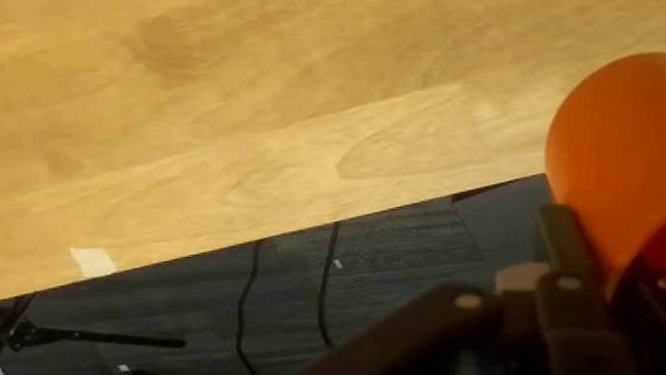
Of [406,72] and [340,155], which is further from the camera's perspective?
[340,155]

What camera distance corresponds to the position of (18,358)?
1677 mm

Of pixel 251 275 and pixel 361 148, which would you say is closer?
pixel 361 148

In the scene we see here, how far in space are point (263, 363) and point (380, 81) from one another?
1311mm

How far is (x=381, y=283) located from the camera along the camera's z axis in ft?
4.599

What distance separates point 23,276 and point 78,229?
2.47 inches

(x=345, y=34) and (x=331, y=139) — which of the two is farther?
(x=331, y=139)

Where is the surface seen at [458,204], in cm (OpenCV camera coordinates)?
(12.4, 1.7, 69.6)

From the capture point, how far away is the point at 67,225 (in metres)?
0.455

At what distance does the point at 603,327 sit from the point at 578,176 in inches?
2.49

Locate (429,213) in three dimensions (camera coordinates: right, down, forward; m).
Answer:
(0.173, 0.046, 1.275)

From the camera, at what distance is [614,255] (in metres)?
0.136

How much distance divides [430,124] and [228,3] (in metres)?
0.116

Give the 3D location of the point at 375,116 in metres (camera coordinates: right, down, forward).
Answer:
(0.023, -0.037, 0.375)

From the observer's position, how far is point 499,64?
345 millimetres

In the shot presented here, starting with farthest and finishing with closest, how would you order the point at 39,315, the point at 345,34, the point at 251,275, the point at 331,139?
the point at 39,315, the point at 251,275, the point at 331,139, the point at 345,34

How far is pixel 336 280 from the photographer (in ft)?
4.601

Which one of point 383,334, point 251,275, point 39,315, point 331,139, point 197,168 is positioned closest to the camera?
point 383,334

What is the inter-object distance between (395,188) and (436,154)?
34mm

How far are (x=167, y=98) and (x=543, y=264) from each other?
0.282 metres

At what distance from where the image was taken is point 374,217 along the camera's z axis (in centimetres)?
128.7

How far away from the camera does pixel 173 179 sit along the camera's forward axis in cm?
42.1

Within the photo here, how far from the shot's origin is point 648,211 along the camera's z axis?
0.425 feet
